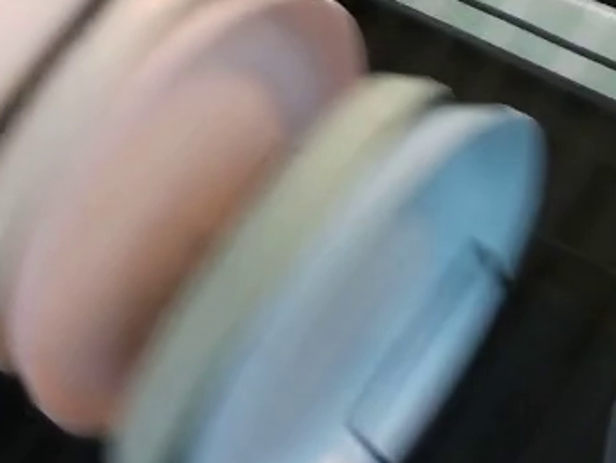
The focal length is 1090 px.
Question: In terms of distance to the camera, which is greater: the surface at x=175, y=114 or the surface at x=593, y=429?
a: the surface at x=175, y=114 b: the surface at x=593, y=429
Answer: b

Question: What is the true 3D distance from the surface at x=362, y=379 to the surface at x=132, y=83?
a: 0.067 m b: 0.147 m
Answer: b

Question: Need depth of the surface at x=407, y=312 from the camera.
a: 0.665 m b: 0.428 m
Answer: b

Question: depth from camera for the surface at x=362, y=379
a: 1.080 m b: 0.271 m c: 0.430 m d: 0.681 m
Answer: c

Question: Checking: how far is the surface at x=175, y=114 from the surface at x=58, y=49?
a: 0.050 m b: 0.104 m
Answer: b

Question: Which object, the surface at x=132, y=83 or the surface at x=15, y=103, has more distance to the camera?
a: the surface at x=15, y=103 b: the surface at x=132, y=83
Answer: a

